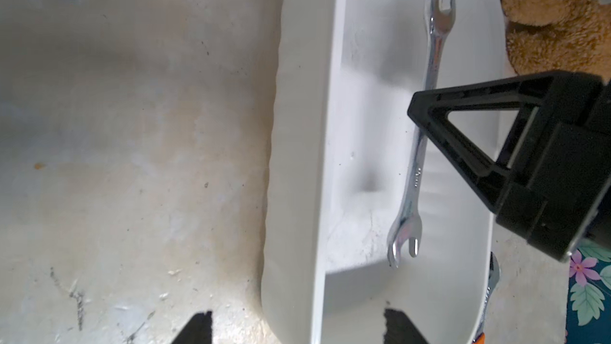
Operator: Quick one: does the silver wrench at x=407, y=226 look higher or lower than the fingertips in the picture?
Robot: Higher.
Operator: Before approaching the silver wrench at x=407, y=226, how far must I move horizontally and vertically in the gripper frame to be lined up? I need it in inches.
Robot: 2.7 inches to the right and 2.4 inches down.
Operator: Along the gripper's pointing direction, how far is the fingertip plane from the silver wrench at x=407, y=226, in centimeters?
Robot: 11.4 centimeters.
